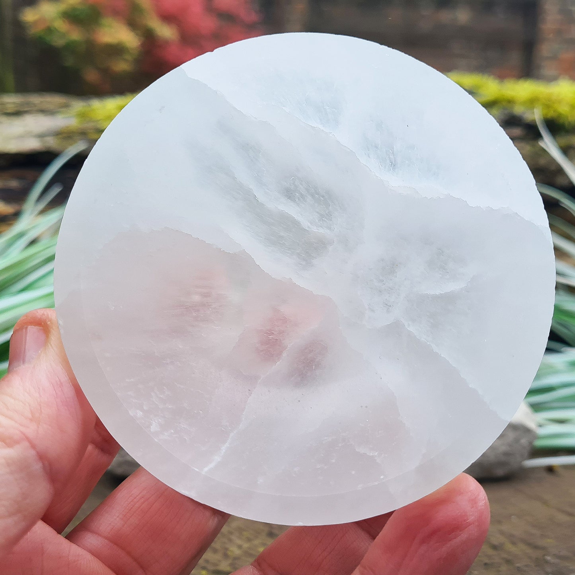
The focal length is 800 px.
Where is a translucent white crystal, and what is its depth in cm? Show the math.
Pixel: (304, 279)
Edge pixels: (59, 254), (552, 303)
Size in pixels = √((552 - 59)² + (303 - 254)²) = 495 px
Physical size ≈ 9.9 cm
Depth = focal length · physical size / size in pixels = 800 · 9.9 / 495 = 16.0 cm
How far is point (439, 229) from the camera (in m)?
0.160
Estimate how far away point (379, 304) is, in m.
0.158
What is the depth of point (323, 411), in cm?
16.0
